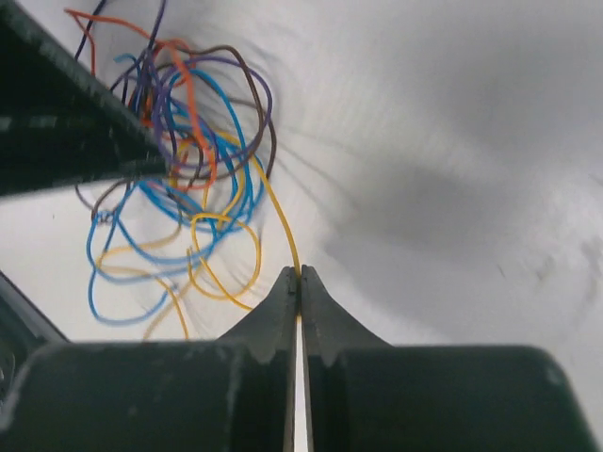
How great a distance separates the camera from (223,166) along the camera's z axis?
18.3 centimetres

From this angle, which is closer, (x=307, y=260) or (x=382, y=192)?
(x=382, y=192)

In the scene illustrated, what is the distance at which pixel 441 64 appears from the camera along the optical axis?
13.4 cm

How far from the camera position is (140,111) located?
194 millimetres

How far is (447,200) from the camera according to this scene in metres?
0.143

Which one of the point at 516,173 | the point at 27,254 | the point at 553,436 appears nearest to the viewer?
the point at 553,436

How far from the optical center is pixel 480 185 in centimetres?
13.6

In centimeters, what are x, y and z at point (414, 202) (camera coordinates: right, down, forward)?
(4.5, -1.1, 14.8)

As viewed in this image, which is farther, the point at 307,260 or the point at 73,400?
the point at 307,260

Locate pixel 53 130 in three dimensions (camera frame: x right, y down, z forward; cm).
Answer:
(-8.4, -3.4, 12.2)

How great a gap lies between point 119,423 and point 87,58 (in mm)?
247

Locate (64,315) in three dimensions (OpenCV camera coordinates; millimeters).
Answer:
(-185, 66, 283)

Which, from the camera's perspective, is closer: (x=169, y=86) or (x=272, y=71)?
(x=272, y=71)

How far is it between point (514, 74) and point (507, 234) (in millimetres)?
56

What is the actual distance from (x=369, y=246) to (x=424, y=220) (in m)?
0.026

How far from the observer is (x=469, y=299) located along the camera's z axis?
14.6cm

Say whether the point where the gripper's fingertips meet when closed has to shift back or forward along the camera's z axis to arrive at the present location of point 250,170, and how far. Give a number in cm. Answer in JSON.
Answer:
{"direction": "forward", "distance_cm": 3.0}

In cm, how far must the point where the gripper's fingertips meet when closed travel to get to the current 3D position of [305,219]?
3.2

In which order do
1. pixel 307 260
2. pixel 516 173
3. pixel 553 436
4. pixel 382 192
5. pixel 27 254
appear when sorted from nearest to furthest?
pixel 553 436, pixel 516 173, pixel 382 192, pixel 307 260, pixel 27 254

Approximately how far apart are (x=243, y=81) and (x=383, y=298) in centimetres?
11.9

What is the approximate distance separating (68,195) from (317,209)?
0.187m

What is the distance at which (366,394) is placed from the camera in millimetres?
31

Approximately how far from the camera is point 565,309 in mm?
132

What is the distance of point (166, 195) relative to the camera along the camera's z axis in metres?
0.205

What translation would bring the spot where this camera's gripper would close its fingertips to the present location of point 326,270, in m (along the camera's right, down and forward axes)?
(0.012, 0.001, 0.023)

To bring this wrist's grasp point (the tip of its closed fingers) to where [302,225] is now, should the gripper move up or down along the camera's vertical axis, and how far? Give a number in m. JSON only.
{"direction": "up", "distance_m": 0.020}

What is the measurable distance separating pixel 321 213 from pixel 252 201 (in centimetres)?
3.7
